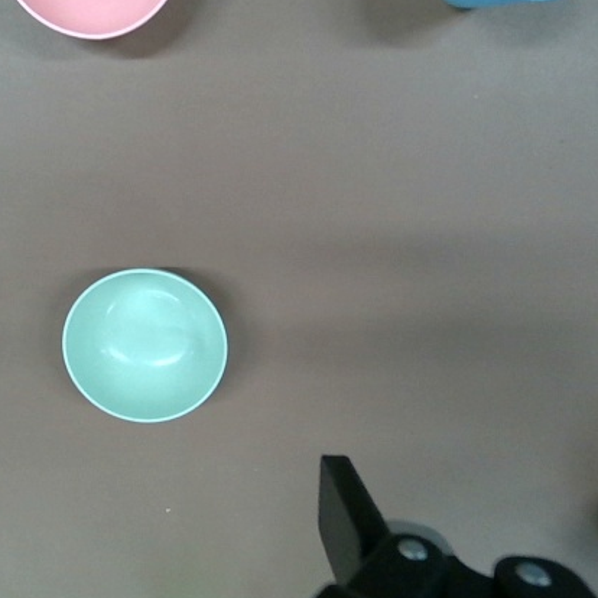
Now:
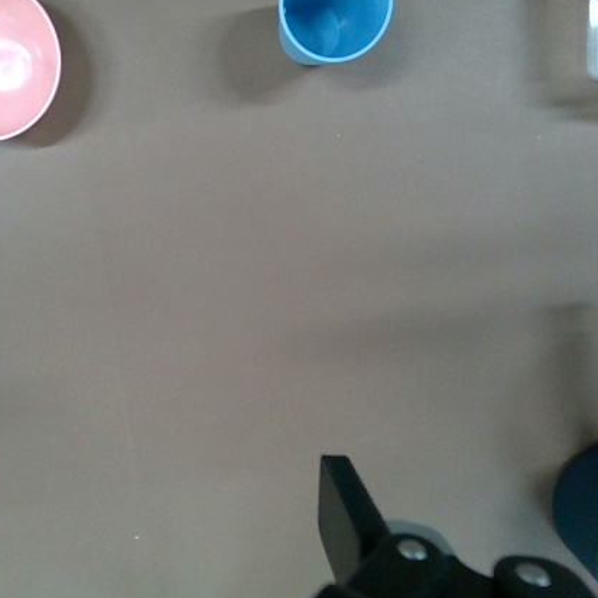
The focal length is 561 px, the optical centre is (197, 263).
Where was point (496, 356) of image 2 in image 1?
[591, 366]
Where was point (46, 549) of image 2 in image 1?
[66, 511]
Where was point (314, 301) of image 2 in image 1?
[410, 280]
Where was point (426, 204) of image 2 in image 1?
[555, 190]
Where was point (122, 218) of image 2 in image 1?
[213, 156]
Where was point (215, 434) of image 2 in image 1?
[274, 411]
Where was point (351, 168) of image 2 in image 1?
[482, 136]
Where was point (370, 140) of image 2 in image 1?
[509, 108]
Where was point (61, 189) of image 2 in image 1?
[148, 112]
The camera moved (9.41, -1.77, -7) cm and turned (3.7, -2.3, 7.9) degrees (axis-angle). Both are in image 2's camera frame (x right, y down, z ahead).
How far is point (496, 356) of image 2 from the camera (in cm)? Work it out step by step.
Match in image 1: (591, 366)
Lens distortion: small
With the camera's turn undone = (591, 366) rotated by (-3.7, 2.3, -7.9) degrees = (644, 348)
Disparity in x = 644 - 496 = 148 px
Pixels from centre = 644 - 197 = 447 px
Depth = (focal length · move right - pixels from centre · move ahead) / disparity = (561 · 9.41 - 447 · (-7)) / 148 = (5279.01 - (-3129)) / 148 = 8408.01 / 148 = 56.8 cm
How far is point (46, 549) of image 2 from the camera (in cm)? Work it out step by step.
Match in image 1: (66, 511)
Lens distortion: small
With the camera's turn undone = (66, 511) rotated by (-3.7, 2.3, -7.9) degrees = (124, 568)
Disparity in x = 124 - 46 = 78 px
Pixels from centre = 124 - 197 = -73 px
Depth = (focal length · move right - pixels from centre · move ahead) / disparity = (561 · 9.41 - (-73) · (-7)) / 78 = (5279.01 - 511) / 78 = 4768.01 / 78 = 61.1 cm
